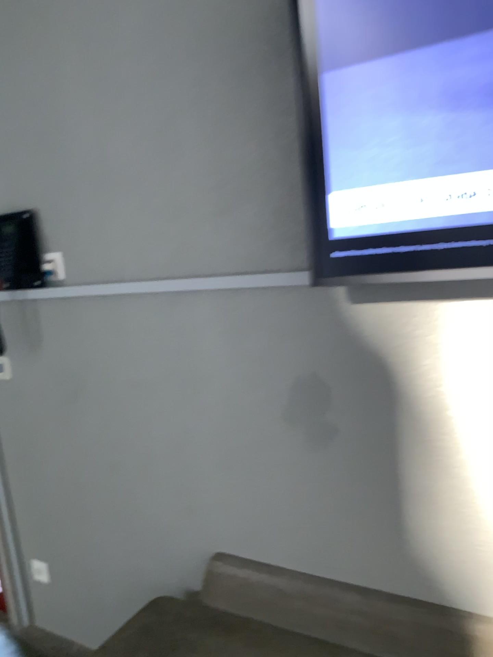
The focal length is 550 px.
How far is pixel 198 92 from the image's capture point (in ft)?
4.59

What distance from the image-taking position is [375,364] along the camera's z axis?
4.26ft

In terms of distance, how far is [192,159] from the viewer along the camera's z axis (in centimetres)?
145

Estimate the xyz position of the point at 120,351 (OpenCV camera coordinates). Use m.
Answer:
(-0.39, 0.08, 1.71)

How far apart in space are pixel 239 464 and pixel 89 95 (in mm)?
1133

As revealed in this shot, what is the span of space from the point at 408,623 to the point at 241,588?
0.47 m

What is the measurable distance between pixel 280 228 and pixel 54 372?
1.00 metres

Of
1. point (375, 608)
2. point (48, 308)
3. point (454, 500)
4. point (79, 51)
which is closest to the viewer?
point (454, 500)

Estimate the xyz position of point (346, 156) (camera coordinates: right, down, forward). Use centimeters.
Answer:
(21, -36, 116)

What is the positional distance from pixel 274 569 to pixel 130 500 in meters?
0.55

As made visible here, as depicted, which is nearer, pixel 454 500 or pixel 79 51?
pixel 454 500

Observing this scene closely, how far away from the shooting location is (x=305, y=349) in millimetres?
1384

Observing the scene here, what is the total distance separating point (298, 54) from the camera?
1245 mm

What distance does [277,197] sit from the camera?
4.40 ft

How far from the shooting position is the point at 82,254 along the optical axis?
1721mm

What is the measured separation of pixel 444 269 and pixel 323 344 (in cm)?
37

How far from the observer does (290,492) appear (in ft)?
4.88

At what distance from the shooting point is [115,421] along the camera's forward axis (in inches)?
70.2

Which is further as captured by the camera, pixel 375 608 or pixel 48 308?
pixel 48 308

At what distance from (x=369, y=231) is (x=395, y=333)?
25cm

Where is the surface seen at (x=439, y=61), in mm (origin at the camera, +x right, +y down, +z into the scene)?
(357, -494, 1032)

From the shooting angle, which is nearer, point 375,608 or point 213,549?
point 375,608

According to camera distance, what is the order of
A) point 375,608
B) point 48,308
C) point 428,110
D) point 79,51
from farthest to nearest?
point 48,308
point 79,51
point 375,608
point 428,110
